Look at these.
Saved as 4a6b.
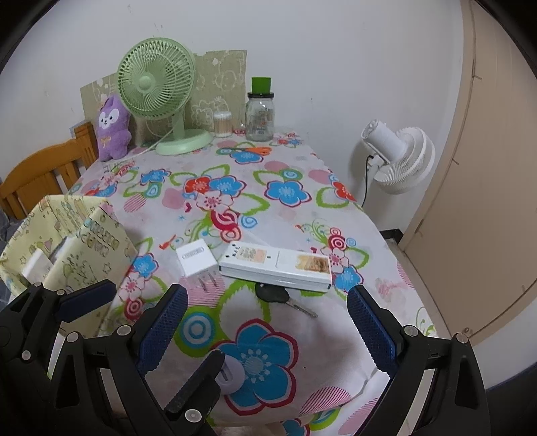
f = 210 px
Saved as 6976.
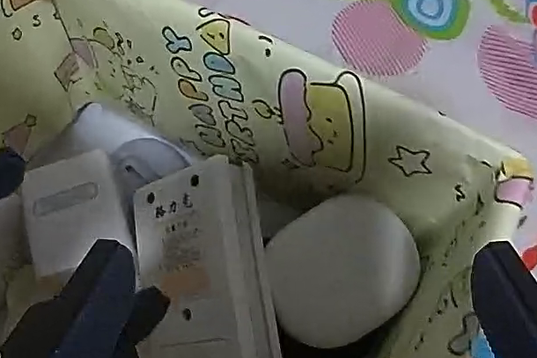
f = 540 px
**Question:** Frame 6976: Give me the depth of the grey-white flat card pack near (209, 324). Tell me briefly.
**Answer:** The grey-white flat card pack near (209, 324) appears at a camera distance of 6.3 inches.

